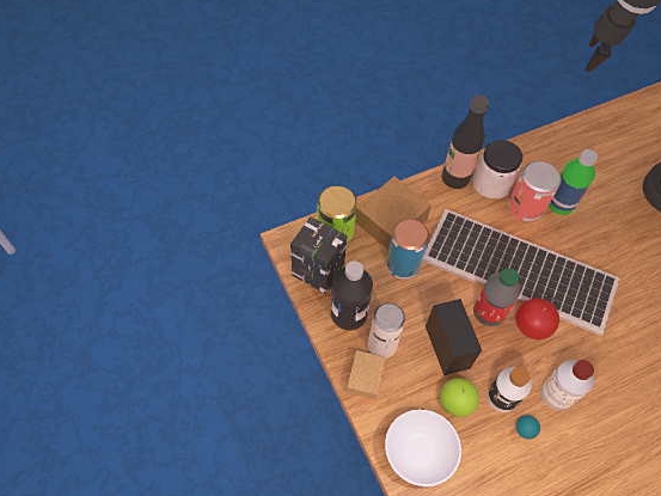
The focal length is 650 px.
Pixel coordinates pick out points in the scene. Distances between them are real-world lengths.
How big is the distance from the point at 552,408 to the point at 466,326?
0.214 metres

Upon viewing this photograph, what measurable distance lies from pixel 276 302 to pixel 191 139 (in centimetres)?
79.5

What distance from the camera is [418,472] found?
3.523ft

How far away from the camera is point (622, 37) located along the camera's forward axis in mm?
1236

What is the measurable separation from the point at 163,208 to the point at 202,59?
2.525 ft

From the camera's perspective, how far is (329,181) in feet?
8.074

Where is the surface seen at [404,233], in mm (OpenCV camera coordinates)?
(133, -26, 1171)

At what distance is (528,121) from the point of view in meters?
2.634

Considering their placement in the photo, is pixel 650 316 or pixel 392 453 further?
pixel 650 316

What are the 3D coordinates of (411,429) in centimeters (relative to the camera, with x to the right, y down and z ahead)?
(13.9, 31.0, 110.5)

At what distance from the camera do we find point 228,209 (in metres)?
2.384

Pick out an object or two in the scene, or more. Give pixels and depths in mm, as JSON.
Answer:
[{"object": "box", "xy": [390, 209], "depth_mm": 1278}, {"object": "bowl", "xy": [423, 447], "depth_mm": 1096}, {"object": "bottle", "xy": [465, 146], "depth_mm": 1257}]

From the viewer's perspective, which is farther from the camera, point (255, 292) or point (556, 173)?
point (255, 292)

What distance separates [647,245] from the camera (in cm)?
131.6

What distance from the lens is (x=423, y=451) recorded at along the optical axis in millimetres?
1093

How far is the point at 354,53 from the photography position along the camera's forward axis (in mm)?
2806

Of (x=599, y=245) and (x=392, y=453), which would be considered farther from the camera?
(x=599, y=245)

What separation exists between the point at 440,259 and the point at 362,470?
3.042ft
